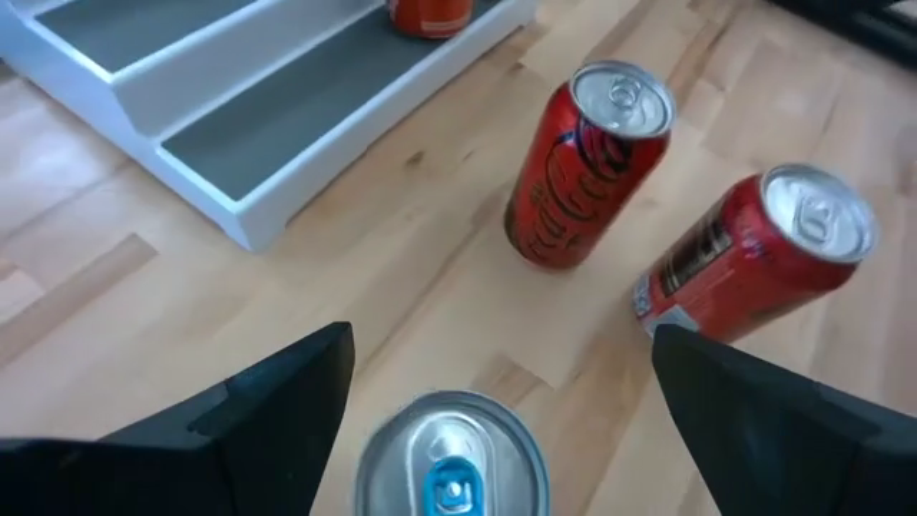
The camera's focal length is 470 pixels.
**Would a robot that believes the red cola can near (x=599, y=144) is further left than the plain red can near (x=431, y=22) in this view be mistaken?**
Yes.

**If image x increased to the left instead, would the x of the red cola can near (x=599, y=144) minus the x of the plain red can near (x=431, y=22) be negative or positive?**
Negative.

